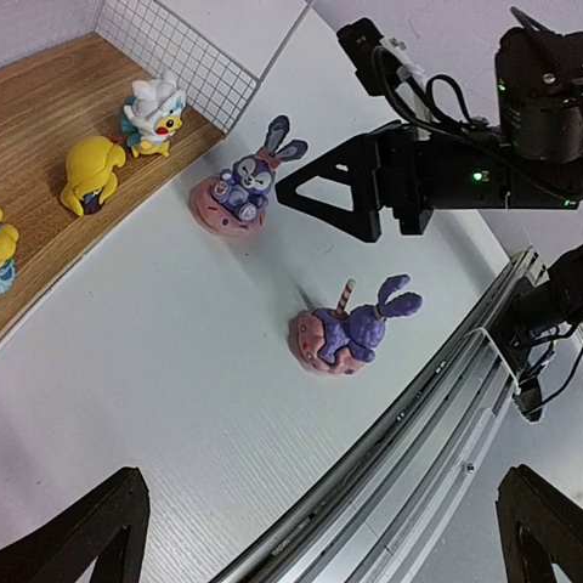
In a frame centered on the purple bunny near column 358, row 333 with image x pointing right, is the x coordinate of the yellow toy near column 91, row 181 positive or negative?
negative
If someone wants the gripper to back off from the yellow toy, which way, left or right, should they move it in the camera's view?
right
